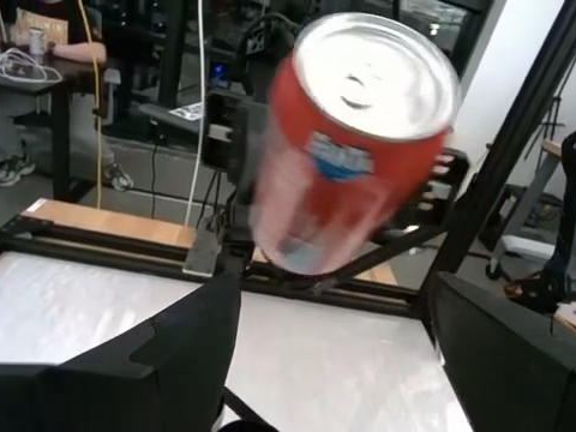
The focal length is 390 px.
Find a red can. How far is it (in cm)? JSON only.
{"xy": [364, 97], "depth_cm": 12.3}
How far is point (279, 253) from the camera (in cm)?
18.6
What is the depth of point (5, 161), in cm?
236.7
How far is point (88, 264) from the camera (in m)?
0.626
